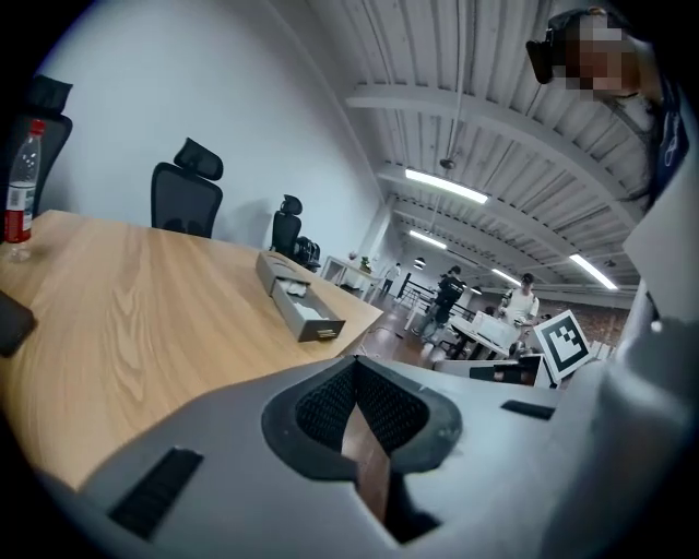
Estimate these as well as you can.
the spot at (333, 125) distance from lens:
1.7m
true distance the box seen at (279, 272) to the spot at (223, 229):
1.4m
closest to lens, the spot at (223, 229) or the box seen at (279, 272):
The box seen at (279, 272)
